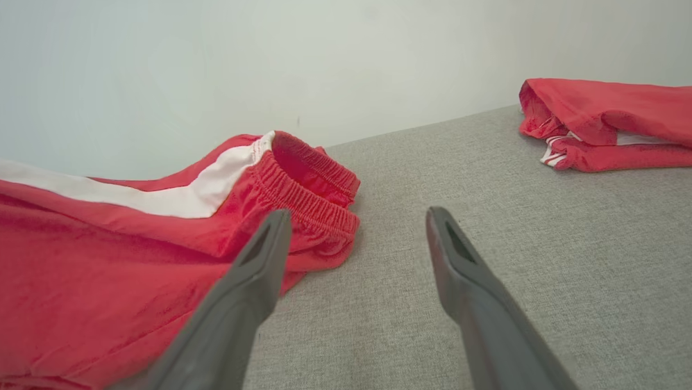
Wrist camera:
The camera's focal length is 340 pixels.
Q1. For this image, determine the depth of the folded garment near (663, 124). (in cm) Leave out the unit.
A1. 24.2

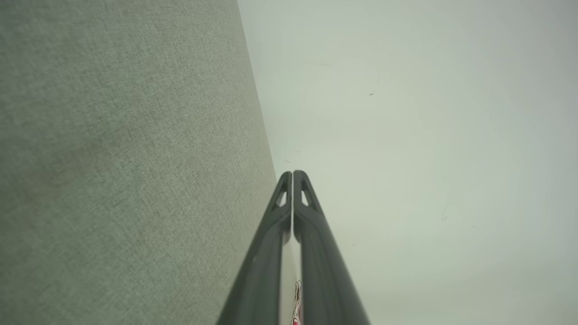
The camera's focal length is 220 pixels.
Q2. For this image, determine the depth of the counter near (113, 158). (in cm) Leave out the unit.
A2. 14.6

